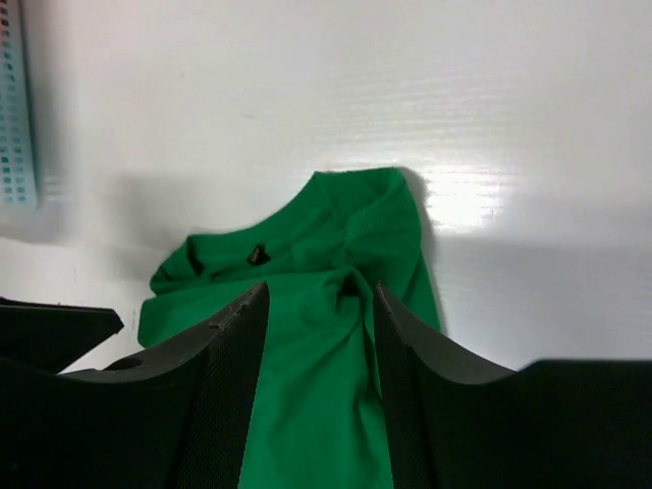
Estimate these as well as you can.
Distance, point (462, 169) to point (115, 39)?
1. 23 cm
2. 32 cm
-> 2
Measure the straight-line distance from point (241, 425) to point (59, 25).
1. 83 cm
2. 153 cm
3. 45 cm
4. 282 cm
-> 3
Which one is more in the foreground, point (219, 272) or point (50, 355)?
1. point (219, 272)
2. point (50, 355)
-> 2
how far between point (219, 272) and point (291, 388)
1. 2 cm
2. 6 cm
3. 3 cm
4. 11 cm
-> 4
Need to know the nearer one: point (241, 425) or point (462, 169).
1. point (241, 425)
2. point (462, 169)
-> 1
